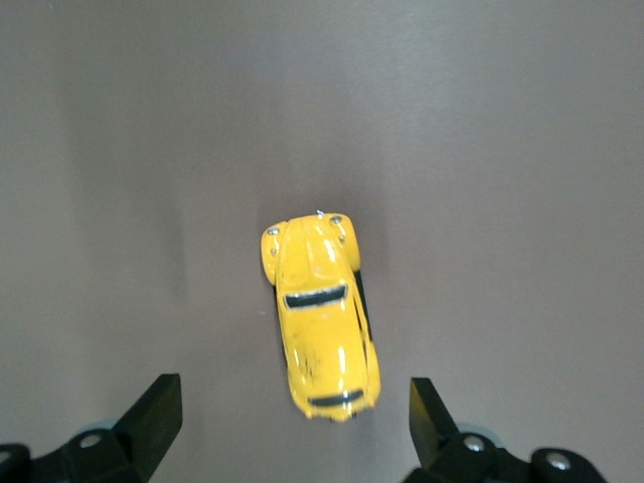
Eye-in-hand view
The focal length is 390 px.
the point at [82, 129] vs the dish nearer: Not in frame
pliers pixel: No pliers visible
depth reading for the point at [99, 421]: 8.5 inches
distance from camera to the point at [83, 38]: 8.0 inches
pixel of the car: [320, 317]
